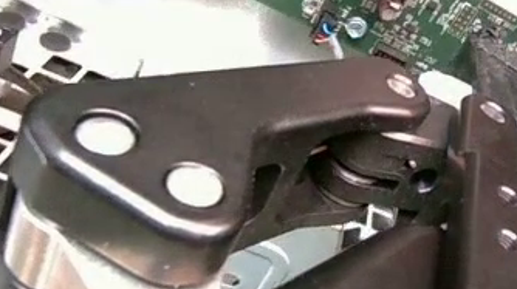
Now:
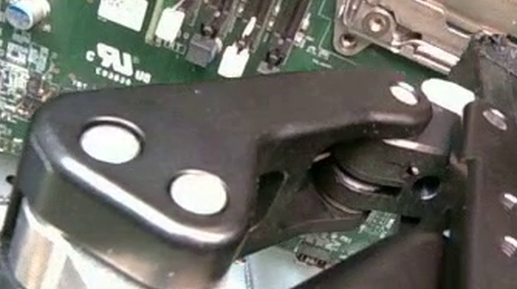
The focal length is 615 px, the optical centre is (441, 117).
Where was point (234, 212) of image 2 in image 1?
on the gripper
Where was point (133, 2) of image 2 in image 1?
out of view
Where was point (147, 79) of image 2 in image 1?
out of view
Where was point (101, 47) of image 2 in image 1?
out of view
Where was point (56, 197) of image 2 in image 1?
on the gripper
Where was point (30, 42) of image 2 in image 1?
out of view
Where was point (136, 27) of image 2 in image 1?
out of view
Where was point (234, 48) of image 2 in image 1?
out of view
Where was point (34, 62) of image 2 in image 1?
out of view
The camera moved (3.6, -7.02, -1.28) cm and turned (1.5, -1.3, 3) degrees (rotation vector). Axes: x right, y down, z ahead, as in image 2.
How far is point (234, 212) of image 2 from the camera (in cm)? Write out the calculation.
In image 1: it moves with the camera, so can't triangulate
Depth by eye ≈ 7.1 cm
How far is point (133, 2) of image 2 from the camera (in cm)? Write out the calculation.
In image 1: out of view, so can't triangulate
Depth by eye ≈ 18.7 cm
